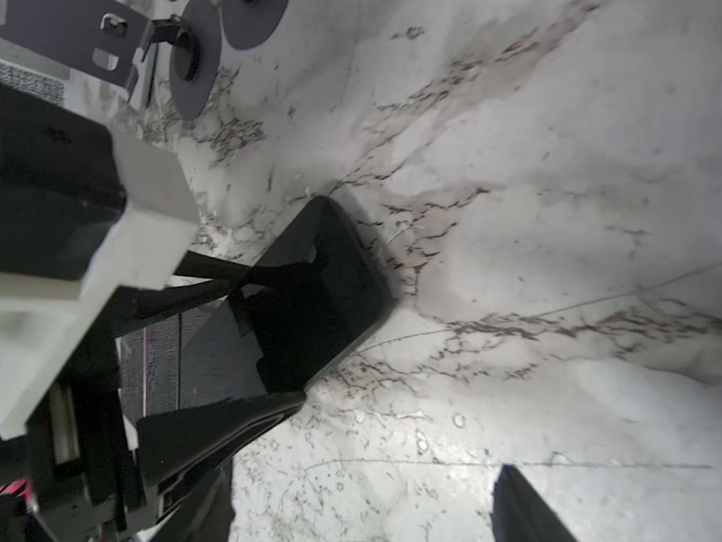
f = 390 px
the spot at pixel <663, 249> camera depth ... 0.114 m
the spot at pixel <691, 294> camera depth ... 0.110 m
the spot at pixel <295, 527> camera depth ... 0.228 m
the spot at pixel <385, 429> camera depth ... 0.182 m
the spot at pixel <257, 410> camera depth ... 0.167 m
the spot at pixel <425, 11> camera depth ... 0.165 m
